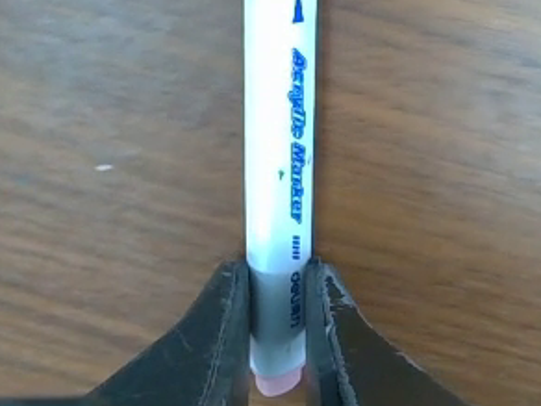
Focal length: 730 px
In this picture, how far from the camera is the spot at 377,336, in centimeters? 10.2
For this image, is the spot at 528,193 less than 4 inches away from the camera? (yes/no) No
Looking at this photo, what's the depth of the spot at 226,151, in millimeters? 145
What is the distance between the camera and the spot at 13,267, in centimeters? 16.2
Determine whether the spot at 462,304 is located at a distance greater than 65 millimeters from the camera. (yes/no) Yes
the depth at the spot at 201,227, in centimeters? 15.2
